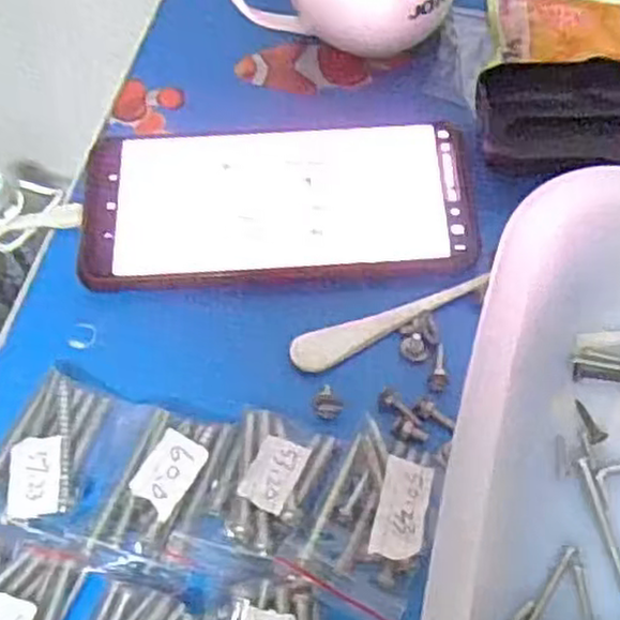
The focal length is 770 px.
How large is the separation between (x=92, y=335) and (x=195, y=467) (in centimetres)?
7.8

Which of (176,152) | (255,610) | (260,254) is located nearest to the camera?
(255,610)

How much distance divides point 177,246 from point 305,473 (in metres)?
0.110

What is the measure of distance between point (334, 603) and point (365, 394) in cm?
8.0

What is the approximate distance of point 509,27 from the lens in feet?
1.244

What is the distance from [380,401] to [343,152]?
0.119 m

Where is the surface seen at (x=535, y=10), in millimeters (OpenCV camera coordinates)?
(111, -146, 381)

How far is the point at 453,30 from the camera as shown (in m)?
0.384

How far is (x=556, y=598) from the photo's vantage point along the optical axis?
261 millimetres

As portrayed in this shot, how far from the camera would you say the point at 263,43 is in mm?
394

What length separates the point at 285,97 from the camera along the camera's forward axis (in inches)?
14.97

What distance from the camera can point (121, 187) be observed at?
1.137ft

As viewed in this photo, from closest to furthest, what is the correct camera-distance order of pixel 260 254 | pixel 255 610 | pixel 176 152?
pixel 255 610, pixel 260 254, pixel 176 152

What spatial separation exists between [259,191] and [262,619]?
176 mm

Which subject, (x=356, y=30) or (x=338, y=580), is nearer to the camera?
(x=338, y=580)

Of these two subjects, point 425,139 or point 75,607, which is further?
point 425,139

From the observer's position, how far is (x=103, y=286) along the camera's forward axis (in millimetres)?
329

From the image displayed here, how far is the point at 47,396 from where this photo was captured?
0.994 feet

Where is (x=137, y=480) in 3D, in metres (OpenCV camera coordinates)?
(-0.062, 0.062, 0.282)

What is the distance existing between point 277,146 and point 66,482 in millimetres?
170

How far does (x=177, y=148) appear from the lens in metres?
0.357

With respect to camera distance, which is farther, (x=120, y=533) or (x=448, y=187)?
(x=448, y=187)

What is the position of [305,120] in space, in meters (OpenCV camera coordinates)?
(-0.002, -0.089, 0.374)
